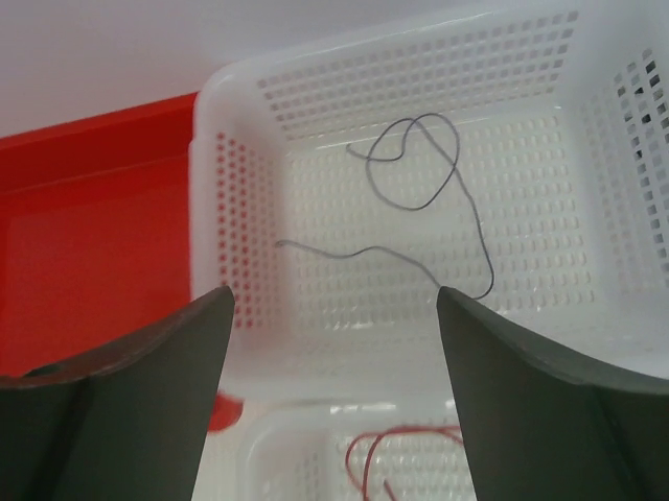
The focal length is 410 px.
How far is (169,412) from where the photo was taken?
9.6 cm

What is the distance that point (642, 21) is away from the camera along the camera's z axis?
0.32 metres

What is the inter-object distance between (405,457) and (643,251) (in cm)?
26.2

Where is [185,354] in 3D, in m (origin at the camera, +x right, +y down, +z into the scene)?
(-0.040, 0.027, 0.106)

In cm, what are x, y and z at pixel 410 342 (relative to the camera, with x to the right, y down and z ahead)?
(6.2, 8.4, 36.7)

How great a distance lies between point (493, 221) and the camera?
1.278ft

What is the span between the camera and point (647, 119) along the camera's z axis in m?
0.32

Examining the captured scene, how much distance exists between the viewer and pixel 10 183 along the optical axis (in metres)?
0.50

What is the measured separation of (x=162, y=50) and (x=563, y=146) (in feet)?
1.23

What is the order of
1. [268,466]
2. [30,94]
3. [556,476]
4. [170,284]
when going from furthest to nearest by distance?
[170,284]
[30,94]
[268,466]
[556,476]

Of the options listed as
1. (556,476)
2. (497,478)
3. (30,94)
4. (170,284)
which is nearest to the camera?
(556,476)

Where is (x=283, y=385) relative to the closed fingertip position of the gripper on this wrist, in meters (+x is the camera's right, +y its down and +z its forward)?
(-0.039, 0.081, 0.143)

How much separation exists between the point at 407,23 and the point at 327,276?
9.18 inches

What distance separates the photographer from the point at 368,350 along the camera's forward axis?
0.37 meters

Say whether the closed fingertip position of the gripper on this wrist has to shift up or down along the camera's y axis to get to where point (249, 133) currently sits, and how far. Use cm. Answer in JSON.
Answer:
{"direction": "up", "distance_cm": 12.5}

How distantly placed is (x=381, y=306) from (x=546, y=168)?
204 millimetres

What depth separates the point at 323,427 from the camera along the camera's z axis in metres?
0.28

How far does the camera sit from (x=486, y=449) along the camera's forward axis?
0.339ft

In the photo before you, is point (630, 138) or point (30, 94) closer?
point (630, 138)

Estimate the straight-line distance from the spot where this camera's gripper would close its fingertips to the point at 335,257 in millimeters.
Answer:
269

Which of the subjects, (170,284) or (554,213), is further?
(170,284)

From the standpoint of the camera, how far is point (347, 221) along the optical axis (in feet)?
1.40

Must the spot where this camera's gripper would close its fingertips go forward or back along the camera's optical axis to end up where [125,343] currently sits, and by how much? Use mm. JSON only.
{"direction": "back", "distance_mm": 57}

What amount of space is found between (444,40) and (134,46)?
10.10 inches

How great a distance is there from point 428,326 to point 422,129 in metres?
0.20

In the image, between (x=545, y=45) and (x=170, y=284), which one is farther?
(x=170, y=284)

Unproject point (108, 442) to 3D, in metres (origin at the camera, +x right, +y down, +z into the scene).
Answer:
(-0.041, 0.034, 0.070)
